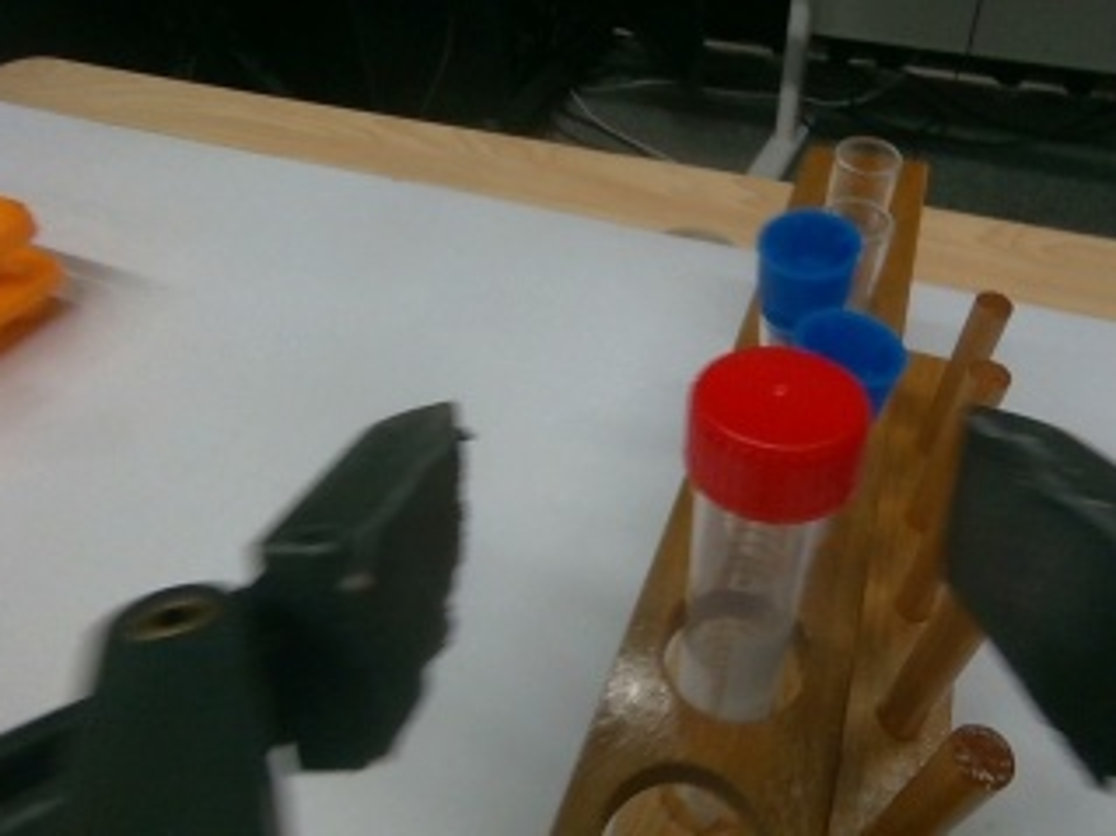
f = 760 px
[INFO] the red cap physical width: 0.019 m
